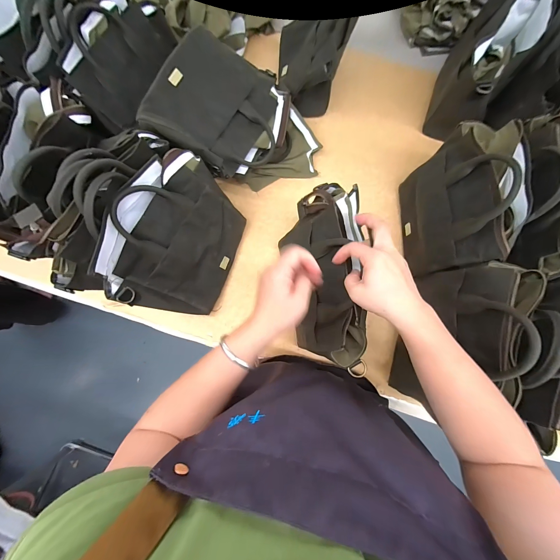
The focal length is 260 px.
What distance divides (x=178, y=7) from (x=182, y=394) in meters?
0.840

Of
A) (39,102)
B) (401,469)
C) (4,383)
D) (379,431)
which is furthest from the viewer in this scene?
(4,383)

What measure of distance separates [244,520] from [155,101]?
60.8cm

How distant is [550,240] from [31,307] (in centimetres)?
183.8

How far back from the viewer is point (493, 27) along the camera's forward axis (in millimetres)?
490

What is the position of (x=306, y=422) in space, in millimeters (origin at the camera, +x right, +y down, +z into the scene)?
(25, 136, 245)

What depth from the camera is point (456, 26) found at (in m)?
0.632

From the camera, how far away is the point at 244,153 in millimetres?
555

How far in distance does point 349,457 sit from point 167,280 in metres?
0.415

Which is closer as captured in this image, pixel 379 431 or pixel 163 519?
pixel 163 519

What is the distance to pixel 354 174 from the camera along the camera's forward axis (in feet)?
2.119

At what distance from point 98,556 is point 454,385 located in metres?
0.314

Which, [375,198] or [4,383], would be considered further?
[4,383]

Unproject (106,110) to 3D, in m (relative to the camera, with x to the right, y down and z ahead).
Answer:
(-0.350, -0.343, 0.518)

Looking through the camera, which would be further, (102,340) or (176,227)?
(102,340)

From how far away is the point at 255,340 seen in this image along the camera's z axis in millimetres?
313

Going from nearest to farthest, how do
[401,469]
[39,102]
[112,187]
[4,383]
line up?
[401,469]
[112,187]
[39,102]
[4,383]

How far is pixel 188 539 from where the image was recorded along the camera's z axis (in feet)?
0.539

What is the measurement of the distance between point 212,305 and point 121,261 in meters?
0.186

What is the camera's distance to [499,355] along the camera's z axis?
0.352m

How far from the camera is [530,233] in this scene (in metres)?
0.452

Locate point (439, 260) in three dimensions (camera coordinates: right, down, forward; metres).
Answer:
(0.301, -0.037, 0.485)

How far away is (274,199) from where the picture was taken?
24.82 inches
